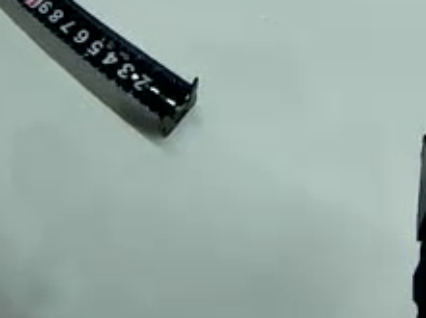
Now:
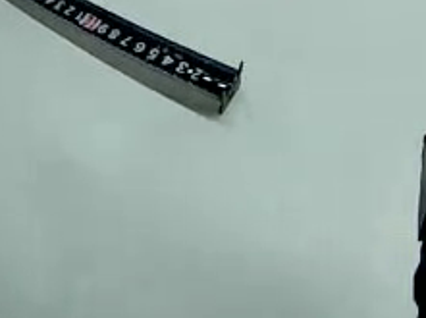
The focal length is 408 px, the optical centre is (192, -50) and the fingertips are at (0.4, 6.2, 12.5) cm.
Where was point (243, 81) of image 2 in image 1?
[199, 98]
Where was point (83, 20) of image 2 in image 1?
out of view
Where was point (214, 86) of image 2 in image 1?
[160, 103]
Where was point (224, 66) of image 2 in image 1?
[177, 78]
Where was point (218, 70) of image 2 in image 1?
[169, 81]
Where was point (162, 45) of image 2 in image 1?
[108, 37]
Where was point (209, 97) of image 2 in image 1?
[151, 116]
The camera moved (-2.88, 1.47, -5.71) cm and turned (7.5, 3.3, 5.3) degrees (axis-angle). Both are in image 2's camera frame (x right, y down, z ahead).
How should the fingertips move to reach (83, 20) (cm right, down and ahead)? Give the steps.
Match in image 1: out of view, so can't triangulate
Depth by eye ~ 26.2 cm
Right of the camera ~ -7.2 cm
Down from the camera ~ 4.6 cm
From the fingertips = (right, down, depth) - fingertips = (-7.2, 4.6, 26.2) - (0.4, 6.2, 12.5) = (-7.6, -1.6, 13.7) cm
If I closed now, would that point be between the fingertips? no
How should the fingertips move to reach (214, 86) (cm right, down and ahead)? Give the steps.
Match in image 1: (160, 103)
Lens distortion: small
Without the rotation = (160, 103) rotated by (-7.5, -3.3, -5.3) degrees = (151, 172)
Shift in y = 172 - 86 = 86 px
Pixels from centre = 172 - (-50) = 222 px
Depth = (focal length * move down - pixels from centre * move ahead) / shift = (408 * 1.47 - 222 * (-5.71)) / 86 = (599.76 - (-1267.62)) / 86 = 1867.38 / 86 = 21.7 cm
Right of the camera ~ 1.2 cm
Down from the camera ~ 7.5 cm
From the fingertips = (right, down, depth) - fingertips = (1.2, 7.5, 21.7) - (0.4, 6.2, 12.5) = (0.8, 1.3, 9.2) cm
If I closed now, would that point be between the fingertips? no
